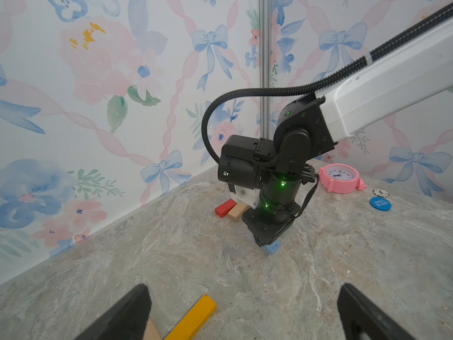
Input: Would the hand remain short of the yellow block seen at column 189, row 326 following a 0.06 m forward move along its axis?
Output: yes
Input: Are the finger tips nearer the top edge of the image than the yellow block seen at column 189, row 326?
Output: yes
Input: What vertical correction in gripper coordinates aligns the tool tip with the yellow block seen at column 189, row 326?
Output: 0.263 m down
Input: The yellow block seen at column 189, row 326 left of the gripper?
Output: yes
